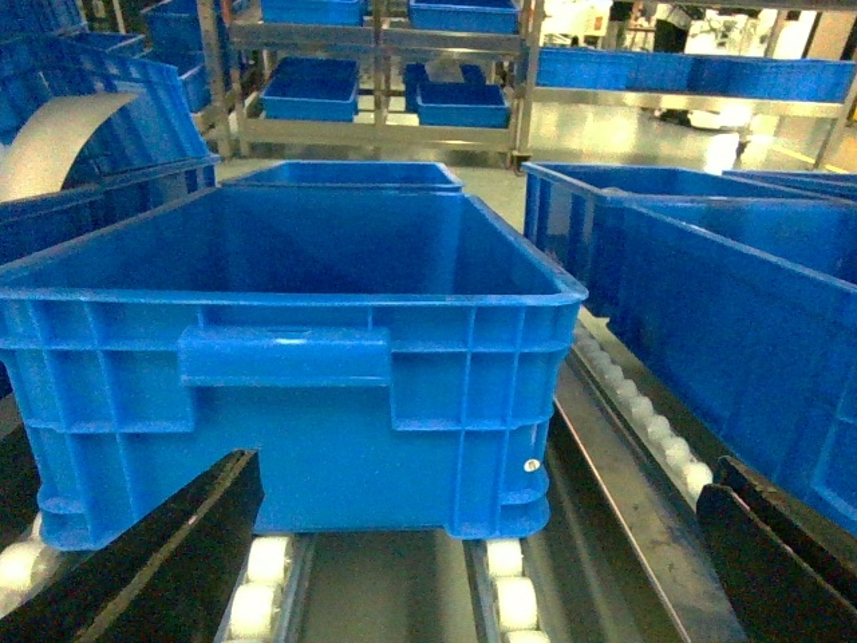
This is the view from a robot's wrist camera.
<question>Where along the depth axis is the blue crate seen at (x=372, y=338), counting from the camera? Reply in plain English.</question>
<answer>I'd say 10.5 inches.</answer>
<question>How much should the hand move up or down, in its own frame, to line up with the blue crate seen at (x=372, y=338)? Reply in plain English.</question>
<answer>You'd move 2.6 inches down.</answer>
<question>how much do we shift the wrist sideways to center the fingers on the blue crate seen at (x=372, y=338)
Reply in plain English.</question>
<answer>Probably 1.6 inches to the left.</answer>
